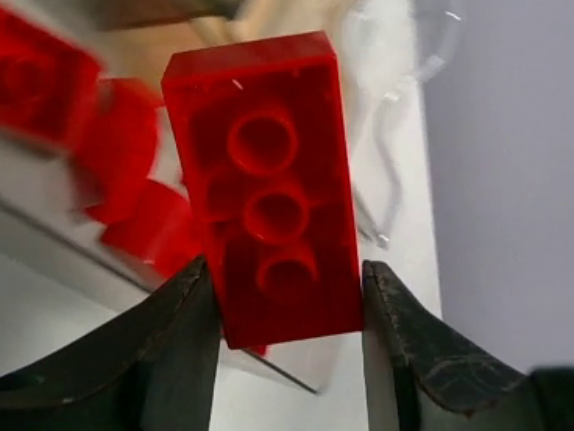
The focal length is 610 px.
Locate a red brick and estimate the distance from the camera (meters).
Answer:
(264, 181), 0.121 meters

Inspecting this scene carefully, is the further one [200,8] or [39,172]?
[39,172]

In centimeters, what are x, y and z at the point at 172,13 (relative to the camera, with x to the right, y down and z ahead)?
(-3.5, -6.2, 18.9)

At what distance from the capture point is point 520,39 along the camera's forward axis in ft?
1.593

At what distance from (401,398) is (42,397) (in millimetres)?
44

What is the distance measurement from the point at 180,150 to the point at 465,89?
0.457 metres

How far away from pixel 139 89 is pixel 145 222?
0.052 m

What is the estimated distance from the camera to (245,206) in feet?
0.404

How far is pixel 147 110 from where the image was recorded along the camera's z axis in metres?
0.218

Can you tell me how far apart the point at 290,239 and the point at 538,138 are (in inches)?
17.75

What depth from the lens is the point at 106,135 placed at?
210mm

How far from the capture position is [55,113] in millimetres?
193

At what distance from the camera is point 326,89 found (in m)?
0.113

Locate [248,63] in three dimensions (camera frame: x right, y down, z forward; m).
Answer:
(-0.007, -0.028, 0.113)

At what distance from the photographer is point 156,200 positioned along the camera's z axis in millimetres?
243

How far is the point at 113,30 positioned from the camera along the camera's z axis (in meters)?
0.215

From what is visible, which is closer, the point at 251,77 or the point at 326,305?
the point at 251,77

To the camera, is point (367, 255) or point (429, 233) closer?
point (367, 255)
